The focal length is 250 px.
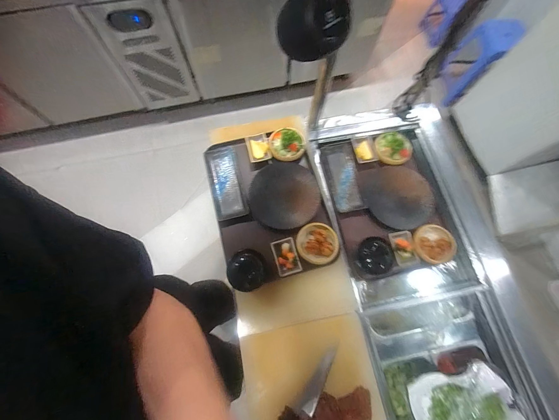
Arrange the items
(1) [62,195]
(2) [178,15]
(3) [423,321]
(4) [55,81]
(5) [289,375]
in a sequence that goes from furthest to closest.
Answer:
(1) [62,195]
(4) [55,81]
(2) [178,15]
(3) [423,321]
(5) [289,375]

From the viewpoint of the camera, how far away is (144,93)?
1.437 meters

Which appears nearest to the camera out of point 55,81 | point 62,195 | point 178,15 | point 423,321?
point 423,321

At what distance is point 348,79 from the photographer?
1.766 metres

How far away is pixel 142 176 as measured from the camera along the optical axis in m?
1.620

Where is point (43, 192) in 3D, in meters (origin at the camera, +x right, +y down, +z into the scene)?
(-1.357, -0.099, 1.429)

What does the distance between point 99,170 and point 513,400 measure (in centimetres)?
207.8

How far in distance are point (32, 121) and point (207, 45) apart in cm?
111.2

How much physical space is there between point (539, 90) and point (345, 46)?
1028mm

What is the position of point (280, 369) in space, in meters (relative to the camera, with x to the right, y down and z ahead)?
(0.003, 0.375, 0.585)

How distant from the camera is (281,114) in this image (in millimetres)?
1818

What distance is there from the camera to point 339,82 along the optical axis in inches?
69.39

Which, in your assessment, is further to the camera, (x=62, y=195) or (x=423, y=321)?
(x=62, y=195)

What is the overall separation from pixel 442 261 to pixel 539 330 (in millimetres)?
1424

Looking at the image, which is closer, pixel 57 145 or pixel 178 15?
pixel 178 15

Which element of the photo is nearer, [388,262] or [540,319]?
[388,262]

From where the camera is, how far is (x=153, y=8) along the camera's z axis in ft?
3.458

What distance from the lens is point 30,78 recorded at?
1281 mm

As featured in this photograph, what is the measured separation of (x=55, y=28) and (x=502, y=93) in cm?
230.5

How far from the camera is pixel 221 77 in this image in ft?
4.901

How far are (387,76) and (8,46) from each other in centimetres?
225.5

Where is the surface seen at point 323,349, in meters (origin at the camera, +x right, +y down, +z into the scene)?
(0.107, 0.340, 0.606)

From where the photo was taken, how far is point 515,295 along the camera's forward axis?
1.536 meters
